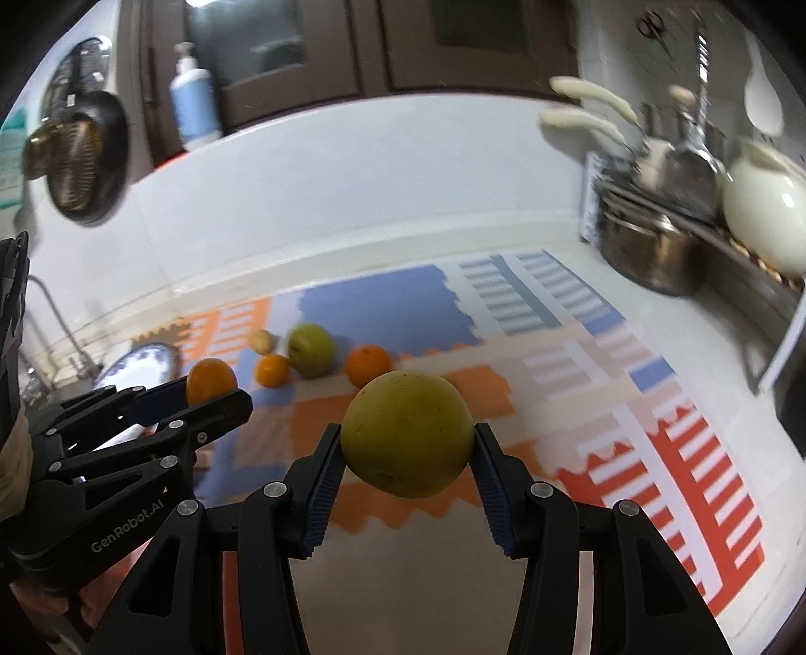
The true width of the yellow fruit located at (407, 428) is 4.7 cm.
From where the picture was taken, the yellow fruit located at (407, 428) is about 9.6 cm away.
